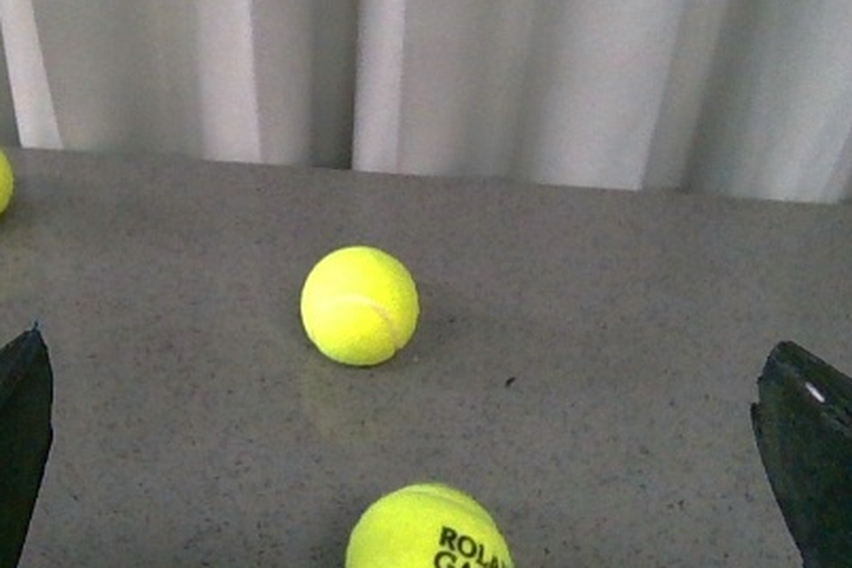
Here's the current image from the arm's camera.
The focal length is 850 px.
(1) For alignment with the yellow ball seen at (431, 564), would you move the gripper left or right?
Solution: right
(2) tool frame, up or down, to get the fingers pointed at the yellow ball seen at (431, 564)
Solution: down
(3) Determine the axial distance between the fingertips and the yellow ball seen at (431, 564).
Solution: around 123 mm
